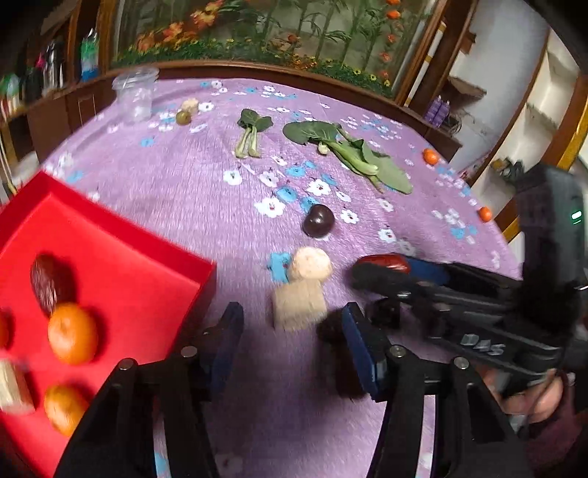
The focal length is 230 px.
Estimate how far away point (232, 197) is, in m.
0.201
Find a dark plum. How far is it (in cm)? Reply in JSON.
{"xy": [318, 221], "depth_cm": 18.5}
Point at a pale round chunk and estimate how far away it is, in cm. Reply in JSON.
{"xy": [310, 265], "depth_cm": 15.6}
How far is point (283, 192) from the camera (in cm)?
22.1
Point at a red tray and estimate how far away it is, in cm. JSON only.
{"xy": [128, 264], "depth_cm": 13.0}
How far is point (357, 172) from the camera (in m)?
0.287
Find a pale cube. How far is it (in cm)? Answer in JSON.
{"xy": [298, 308], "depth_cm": 12.4}
